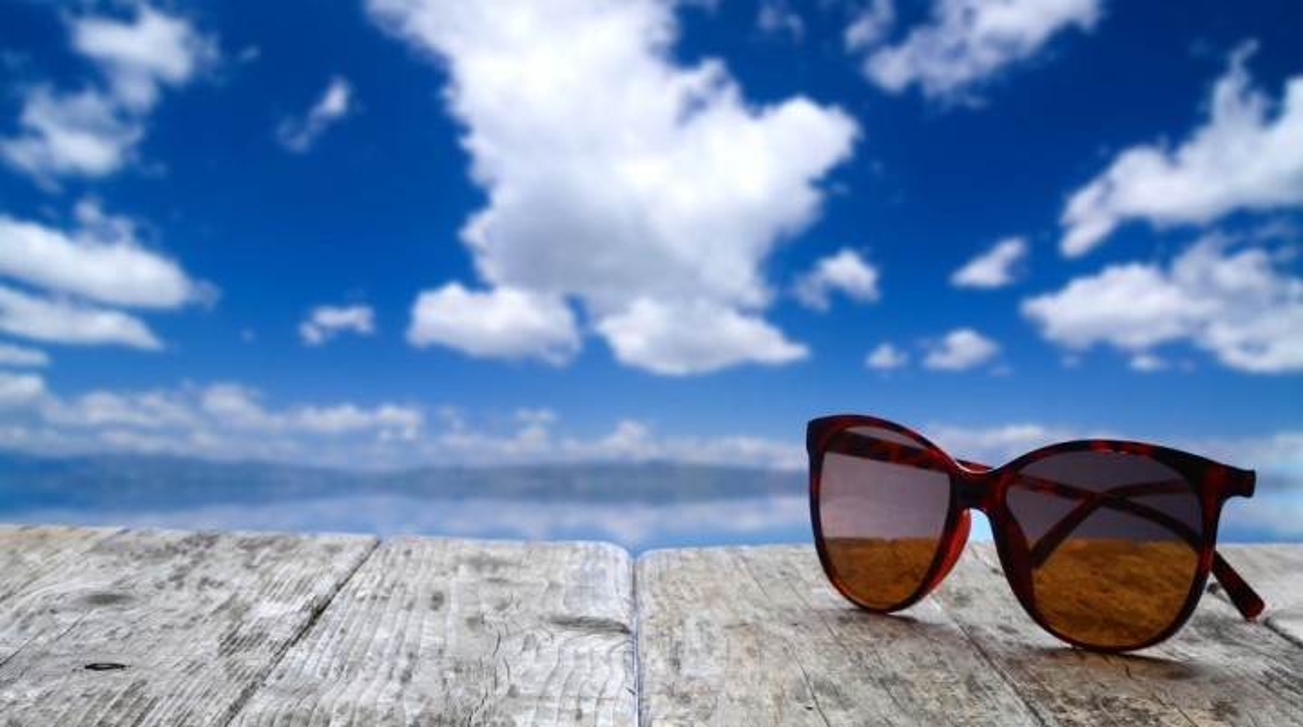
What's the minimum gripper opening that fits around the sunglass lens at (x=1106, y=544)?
Approx. 5.4 cm

